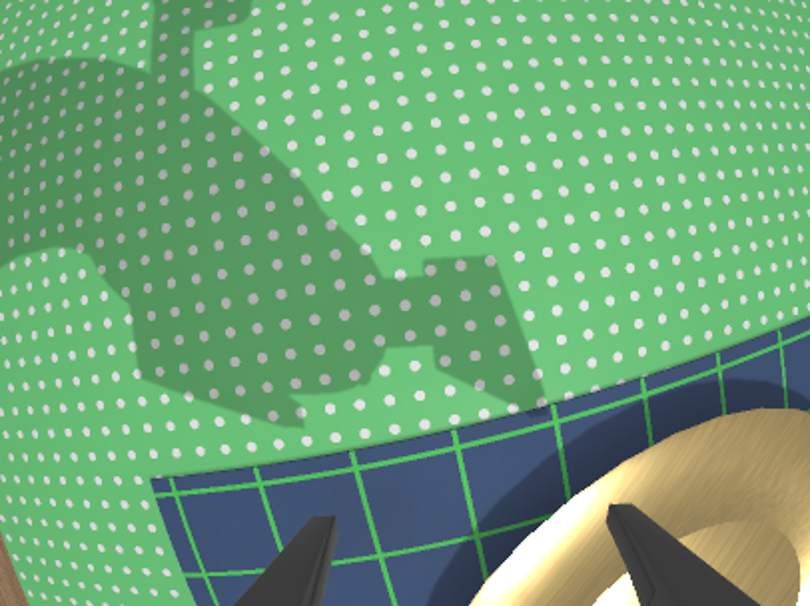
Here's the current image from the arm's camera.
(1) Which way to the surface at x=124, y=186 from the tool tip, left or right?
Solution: Left.
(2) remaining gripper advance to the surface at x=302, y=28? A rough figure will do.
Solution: 7 cm.
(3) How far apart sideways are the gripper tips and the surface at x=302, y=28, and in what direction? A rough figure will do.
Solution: Left: 6 cm.
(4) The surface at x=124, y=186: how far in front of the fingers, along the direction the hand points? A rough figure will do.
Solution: 5 cm.
